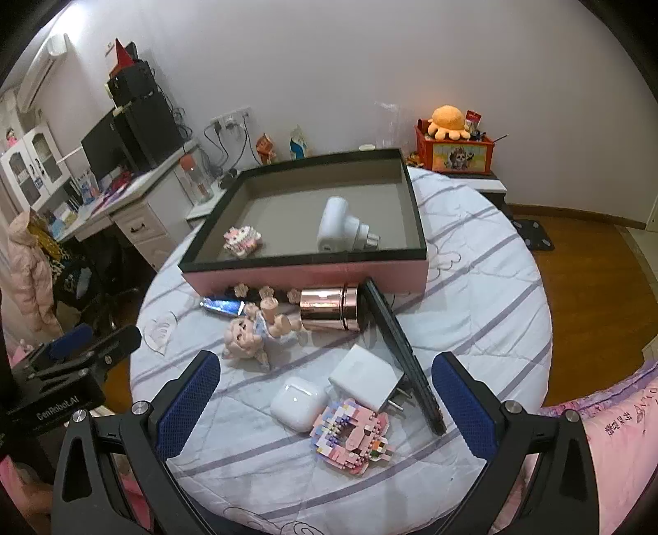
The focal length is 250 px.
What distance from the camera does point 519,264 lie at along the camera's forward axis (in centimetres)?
23.3

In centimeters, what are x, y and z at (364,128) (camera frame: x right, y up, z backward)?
(19.1, 72.7, -103.7)

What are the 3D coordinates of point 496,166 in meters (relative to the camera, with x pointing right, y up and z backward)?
(0.937, 0.625, -1.038)

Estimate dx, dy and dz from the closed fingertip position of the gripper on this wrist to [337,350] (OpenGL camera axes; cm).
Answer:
(1.1, -2.6, -9.9)

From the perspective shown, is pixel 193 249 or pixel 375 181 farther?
pixel 375 181

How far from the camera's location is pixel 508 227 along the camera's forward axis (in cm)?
27.2

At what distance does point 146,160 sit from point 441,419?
4.413ft

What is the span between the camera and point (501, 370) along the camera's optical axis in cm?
17.2

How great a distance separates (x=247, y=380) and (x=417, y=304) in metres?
0.181

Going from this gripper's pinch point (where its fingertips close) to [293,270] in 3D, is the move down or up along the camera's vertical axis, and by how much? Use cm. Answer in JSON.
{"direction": "up", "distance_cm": 4.7}

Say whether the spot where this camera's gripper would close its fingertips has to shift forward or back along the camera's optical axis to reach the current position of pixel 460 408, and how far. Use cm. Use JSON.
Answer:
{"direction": "back", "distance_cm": 5.2}

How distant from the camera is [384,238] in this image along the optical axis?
301mm

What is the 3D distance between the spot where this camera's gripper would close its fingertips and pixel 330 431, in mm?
80

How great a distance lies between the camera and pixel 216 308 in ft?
0.910

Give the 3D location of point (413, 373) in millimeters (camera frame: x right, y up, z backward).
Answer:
(63, -65, -164)

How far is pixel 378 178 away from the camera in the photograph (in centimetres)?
38.2

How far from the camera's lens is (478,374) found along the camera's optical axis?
0.177m

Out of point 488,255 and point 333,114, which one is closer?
point 488,255

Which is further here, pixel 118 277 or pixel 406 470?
pixel 118 277

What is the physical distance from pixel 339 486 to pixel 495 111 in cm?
144.1

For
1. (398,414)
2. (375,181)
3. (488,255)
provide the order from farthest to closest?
(375,181), (488,255), (398,414)

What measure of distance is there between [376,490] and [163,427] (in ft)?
0.530

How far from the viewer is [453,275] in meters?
0.247

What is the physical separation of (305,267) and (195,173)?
1087 millimetres

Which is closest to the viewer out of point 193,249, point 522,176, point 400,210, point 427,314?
point 427,314

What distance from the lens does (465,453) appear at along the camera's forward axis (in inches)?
5.47

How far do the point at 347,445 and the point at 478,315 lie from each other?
167 millimetres
